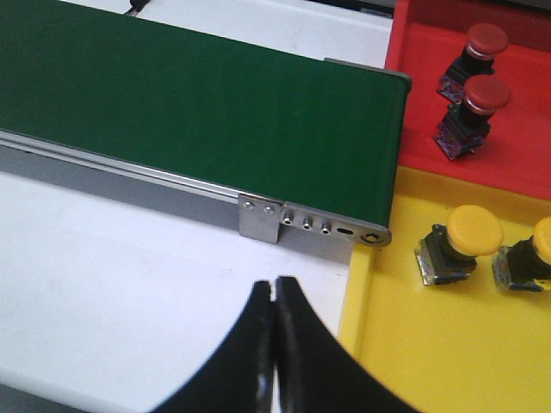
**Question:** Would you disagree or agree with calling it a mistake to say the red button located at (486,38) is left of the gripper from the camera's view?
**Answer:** Agree.

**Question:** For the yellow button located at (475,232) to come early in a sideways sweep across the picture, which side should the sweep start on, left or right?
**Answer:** Right.

